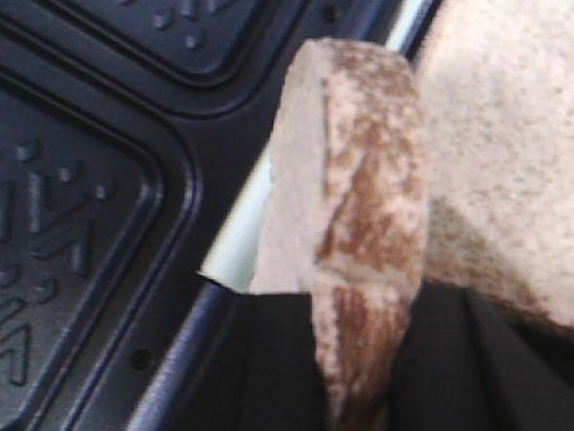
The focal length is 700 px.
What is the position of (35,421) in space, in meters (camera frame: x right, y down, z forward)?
(-0.071, 0.058, 0.216)

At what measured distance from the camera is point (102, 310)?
22.0 centimetres

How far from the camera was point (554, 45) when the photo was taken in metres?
0.17

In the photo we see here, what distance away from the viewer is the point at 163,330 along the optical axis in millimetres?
227

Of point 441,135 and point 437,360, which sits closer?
point 437,360

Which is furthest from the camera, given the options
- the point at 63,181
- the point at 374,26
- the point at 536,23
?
the point at 374,26

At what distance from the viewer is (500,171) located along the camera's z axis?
0.16 meters

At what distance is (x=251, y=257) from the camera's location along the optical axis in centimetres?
23.2

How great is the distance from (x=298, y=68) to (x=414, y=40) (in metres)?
0.12

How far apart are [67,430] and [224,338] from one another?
13.3cm

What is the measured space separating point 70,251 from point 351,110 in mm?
138

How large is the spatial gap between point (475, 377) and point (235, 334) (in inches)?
1.39

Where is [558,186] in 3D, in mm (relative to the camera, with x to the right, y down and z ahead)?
(59, -6, 149)

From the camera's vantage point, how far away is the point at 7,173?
8.16 inches

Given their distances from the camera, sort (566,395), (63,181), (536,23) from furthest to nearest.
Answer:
(63,181) → (536,23) → (566,395)

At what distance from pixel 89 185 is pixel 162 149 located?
0.078 feet

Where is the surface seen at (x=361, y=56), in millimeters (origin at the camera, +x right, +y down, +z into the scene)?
(12, -26, 112)

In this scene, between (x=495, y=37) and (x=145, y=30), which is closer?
(x=495, y=37)

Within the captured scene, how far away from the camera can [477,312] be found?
0.11 meters

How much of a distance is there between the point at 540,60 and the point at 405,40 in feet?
0.24

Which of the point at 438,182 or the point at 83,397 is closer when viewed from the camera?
the point at 438,182

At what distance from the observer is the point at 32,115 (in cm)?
20.8

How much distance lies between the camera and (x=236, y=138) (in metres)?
0.23
